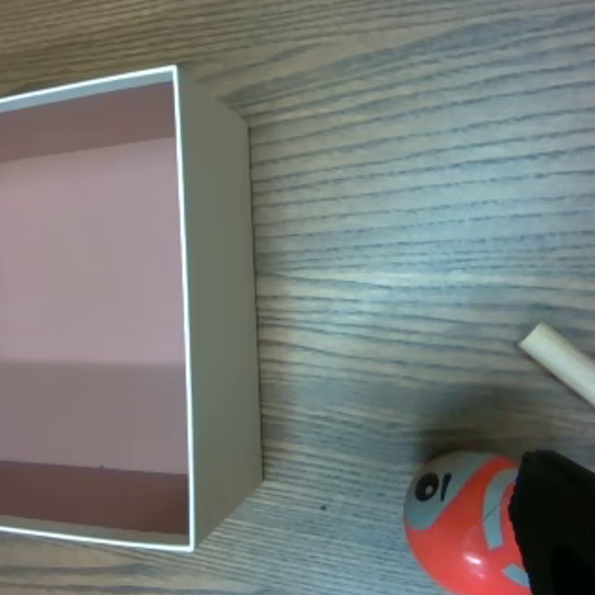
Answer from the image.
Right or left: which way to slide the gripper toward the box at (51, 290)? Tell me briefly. Measured against the claw, the box at (51, 290) lies left.
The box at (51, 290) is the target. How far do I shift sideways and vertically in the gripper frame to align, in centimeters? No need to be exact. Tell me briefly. The gripper should go 10 cm left and 10 cm down.
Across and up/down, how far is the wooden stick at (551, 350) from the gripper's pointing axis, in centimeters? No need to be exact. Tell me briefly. The gripper should go 14 cm right and 7 cm down.
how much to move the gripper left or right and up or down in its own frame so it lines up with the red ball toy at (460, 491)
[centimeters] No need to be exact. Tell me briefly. It's 9 cm right and 11 cm down.
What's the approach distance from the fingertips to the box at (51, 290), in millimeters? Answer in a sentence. Along the tool axis, the box at (51, 290) sits beyond the tool tip by 253 mm.
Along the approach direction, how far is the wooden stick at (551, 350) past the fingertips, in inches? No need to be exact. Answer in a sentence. The approach-axis offset between the TCP and the wooden stick at (551, 350) is 6 in.
